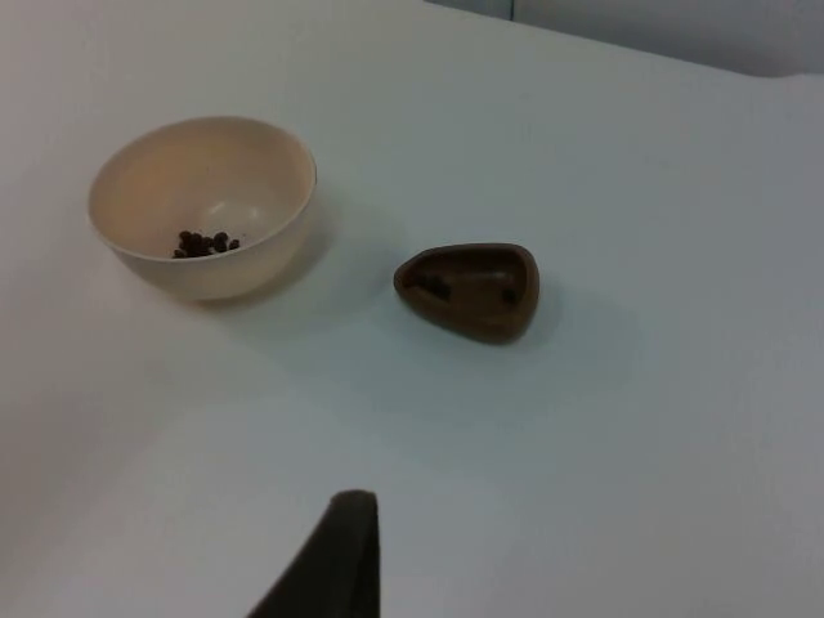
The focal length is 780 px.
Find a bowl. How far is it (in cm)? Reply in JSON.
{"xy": [238, 177], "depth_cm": 57.4}
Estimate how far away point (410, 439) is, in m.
0.454
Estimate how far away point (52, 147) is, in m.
0.658
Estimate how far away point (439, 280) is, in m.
0.523
